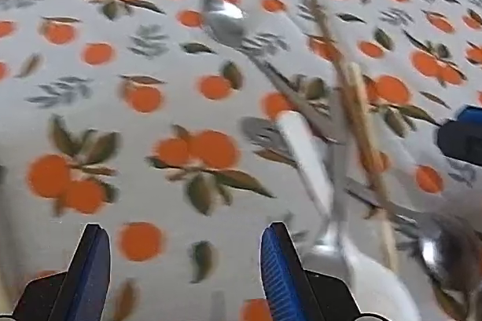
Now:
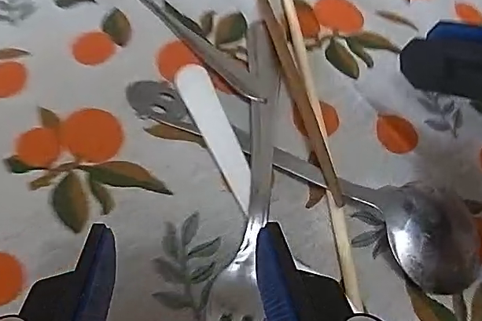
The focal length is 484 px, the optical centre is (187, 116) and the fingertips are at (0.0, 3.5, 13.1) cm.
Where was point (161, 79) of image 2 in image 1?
[266, 118]
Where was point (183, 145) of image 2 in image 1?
[282, 166]
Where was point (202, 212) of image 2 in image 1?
[295, 212]
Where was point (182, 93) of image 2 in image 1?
[282, 130]
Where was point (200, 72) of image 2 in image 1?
[296, 117]
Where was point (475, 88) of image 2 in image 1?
out of view
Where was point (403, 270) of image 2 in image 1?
[429, 269]
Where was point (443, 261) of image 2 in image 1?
[455, 272]
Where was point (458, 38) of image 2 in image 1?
[477, 122]
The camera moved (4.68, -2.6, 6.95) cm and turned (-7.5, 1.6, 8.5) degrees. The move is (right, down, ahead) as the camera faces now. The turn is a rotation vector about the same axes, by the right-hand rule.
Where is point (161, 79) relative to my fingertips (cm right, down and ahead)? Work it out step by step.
Match in image 1: (266, 118)
Lens distortion: small
With the camera's turn undone = (266, 118) rotated by (7.5, -1.6, -8.5) degrees = (248, 44)
Shift in x = 248 - 161 = 87 px
Pixels from centre = 248 - 187 = 61 px
Depth = (focal length * move right - pixels from centre * move ahead) / shift = (484 * 4.68 - 61 * 6.95) / 87 = (2265.12 - 423.95) / 87 = 1841.17 / 87 = 21.2 cm
Right of the camera = (x - centre x) * depth / focal length = (161 - 187) * 21.2 / 484 = -1.1 cm
Down from the camera = (y - centre y) * depth / focal length = (79 - 116) * 21.2 / 484 = -1.6 cm
From the fingertips = (right, down, depth) - fingertips = (-1.1, -1.6, 21.2) - (0.0, 3.5, 13.1) = (-1.1, -5.1, 8.1) cm
Would the fingertips close on that exact spot? no
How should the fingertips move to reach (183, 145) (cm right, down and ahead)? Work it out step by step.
Match in image 1: (282, 166)
Lens distortion: small
With the camera's turn undone = (282, 166) rotated by (7.5, -1.6, -8.5) degrees = (269, 89)
Shift in x = 269 - 183 = 86 px
Pixels from centre = 269 - 187 = 82 px
Depth = (focal length * move right - pixels from centre * move ahead) / shift = (484 * 4.68 - 82 * 6.95) / 86 = (2265.12 - 569.9) / 86 = 1695.22 / 86 = 19.7 cm
Right of the camera = (x - centre x) * depth / focal length = (183 - 187) * 19.7 / 484 = -0.2 cm
Down from the camera = (y - centre y) * depth / focal length = (145 - 116) * 19.7 / 484 = 1.2 cm
From the fingertips = (right, down, depth) - fingertips = (-0.2, 1.2, 19.7) - (0.0, 3.5, 13.1) = (-0.2, -2.3, 6.6) cm
Would the fingertips close on that exact spot? no
